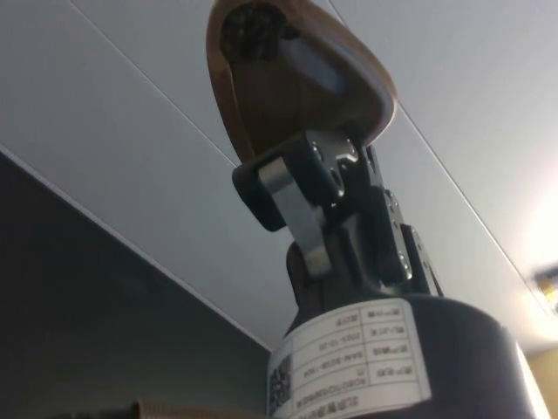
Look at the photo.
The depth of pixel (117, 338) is 121.9 centimeters.
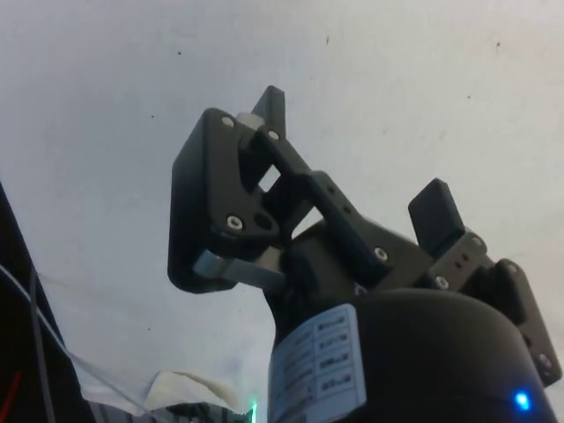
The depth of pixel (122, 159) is 50.3 centimeters.
